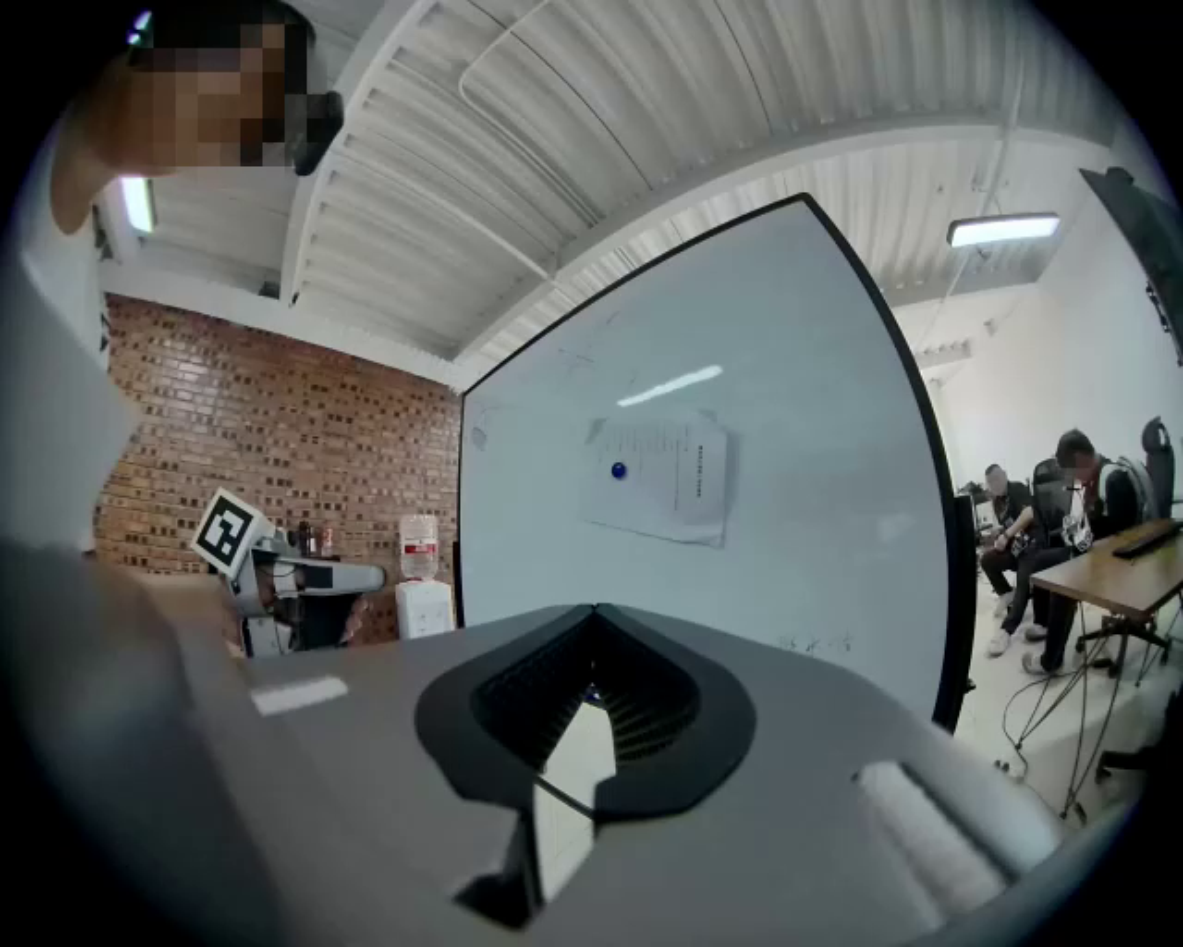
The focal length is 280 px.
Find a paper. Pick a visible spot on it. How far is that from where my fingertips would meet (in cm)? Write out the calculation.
Where the fingertips would meet: pixel (576, 601), depth ~ 10.7 cm
Paper: pixel (651, 474), depth ~ 47.5 cm
Forward = object depth - fingertip depth = 47.5 - 10.7 = 36.8 cm
Right of the fingertips ~ 10.7 cm
Down from the fingertips ~ -4.5 cm
Straight-line distance = sqrt(forward**2 + right**2 + down**2) = sqrt(36.8**2 + 10.7**2 + (-4.5)**2) = 38.6 cm
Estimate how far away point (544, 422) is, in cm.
67.2
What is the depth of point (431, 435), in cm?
206.1
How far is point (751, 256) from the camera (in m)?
0.370
